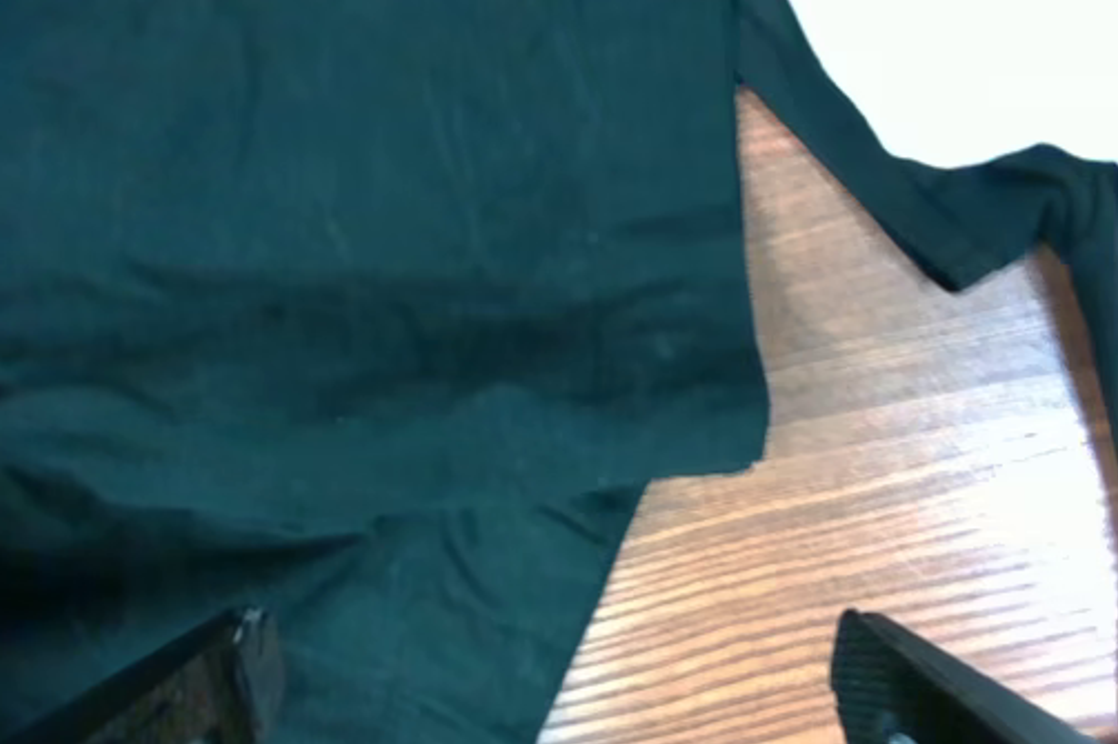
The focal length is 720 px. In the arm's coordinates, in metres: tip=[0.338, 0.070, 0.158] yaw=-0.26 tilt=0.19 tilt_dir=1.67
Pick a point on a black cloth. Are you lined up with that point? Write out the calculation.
Black cloth: at (303, 327)
Where the gripper would land: (589, 359)
Error right in the image ≈ -0.104 m
Error up in the image ≈ 0.010 m
Image right, in the arm's axes = (cos(yaw), sin(yaw)) = (cos(-0.26), sin(-0.26)) = (0.966, -0.257)
Image up, in the arm's axes = (-sin(yaw), cos(yaw)) = (0.257, 0.966)
Move = error right * image right + error up * image up = -0.104 * (0.966, -0.257) + 0.010 * (0.257, 0.966) = (-0.098, 0.036) m
New position = tip + move = (0.338, 0.070) + (-0.098, 0.036) = (0.240, 0.106) m
Length of the move = sqrt((-0.098)^2 + 0.036^2) = 0.104 m
Lined up (within 0.02 m)? 0.104 >= 0.02, so no
